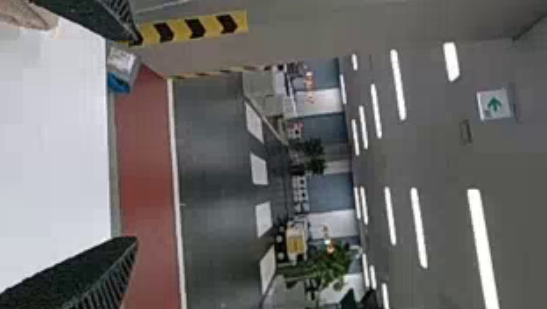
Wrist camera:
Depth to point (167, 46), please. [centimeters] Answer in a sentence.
The depth of point (167, 46) is 239.1 cm.
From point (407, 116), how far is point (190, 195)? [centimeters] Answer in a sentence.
The distance of point (407, 116) from point (190, 195) is about 413.0 cm.
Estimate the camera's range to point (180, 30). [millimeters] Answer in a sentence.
The estimated depth of point (180, 30) from the camera is 2233 mm.
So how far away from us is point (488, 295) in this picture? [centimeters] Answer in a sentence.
The z-distance from the camera to point (488, 295) is 377.4 cm.
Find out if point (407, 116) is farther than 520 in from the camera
No.
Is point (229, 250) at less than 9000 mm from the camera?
Yes.
